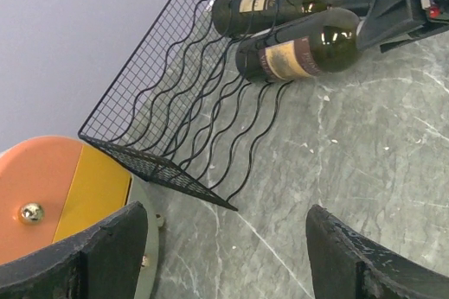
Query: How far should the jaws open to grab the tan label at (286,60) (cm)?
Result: Approximately 5.0 cm.
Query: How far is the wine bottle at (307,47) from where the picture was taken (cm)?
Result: The camera is 45.3 cm from the wine bottle at (307,47).
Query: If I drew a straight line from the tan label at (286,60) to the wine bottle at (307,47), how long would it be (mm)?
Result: I'd say 39 mm.
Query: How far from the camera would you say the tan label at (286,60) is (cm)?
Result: Maybe 48.5 cm.
